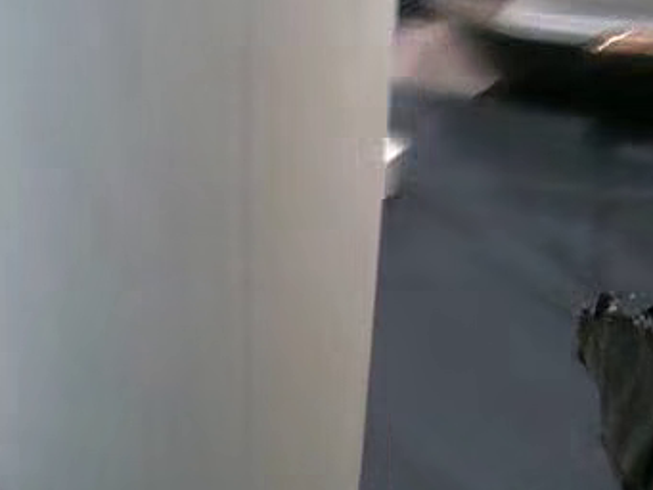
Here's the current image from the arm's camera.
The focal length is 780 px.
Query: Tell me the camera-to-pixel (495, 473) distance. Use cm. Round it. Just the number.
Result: 35
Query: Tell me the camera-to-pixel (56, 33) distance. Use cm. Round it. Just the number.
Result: 5
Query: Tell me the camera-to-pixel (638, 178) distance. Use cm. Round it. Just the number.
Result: 63
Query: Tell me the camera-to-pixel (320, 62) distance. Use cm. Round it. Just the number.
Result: 5
